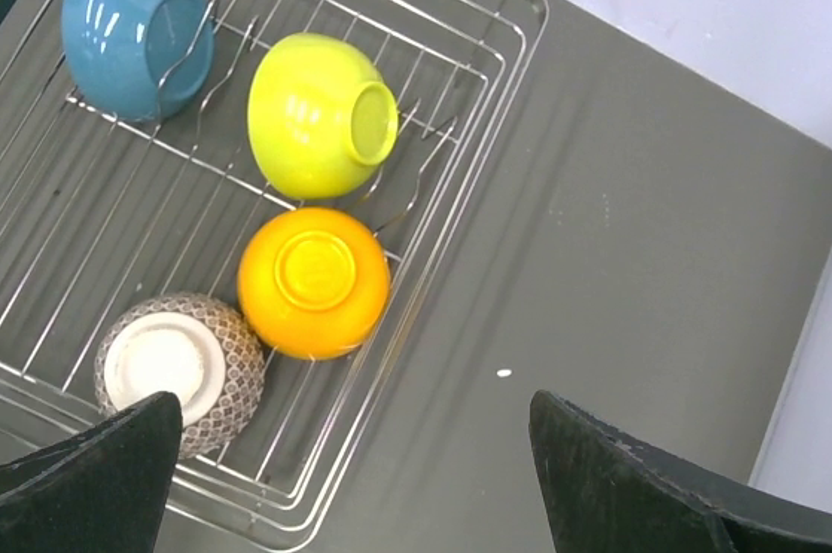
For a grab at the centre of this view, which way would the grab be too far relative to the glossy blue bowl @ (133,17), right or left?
Right
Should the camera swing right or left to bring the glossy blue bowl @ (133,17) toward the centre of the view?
Left
